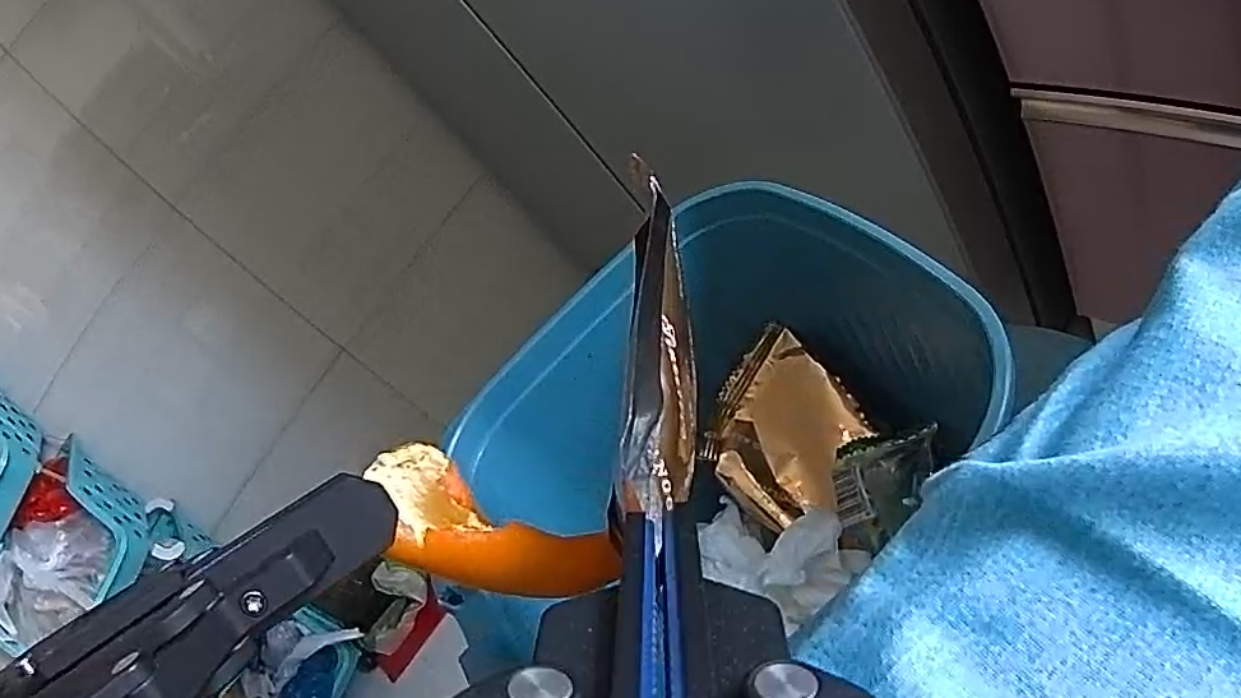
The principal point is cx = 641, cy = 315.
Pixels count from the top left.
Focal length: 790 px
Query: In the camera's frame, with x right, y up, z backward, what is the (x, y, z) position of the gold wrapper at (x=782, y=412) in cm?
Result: [5.6, -2.9, -32.5]
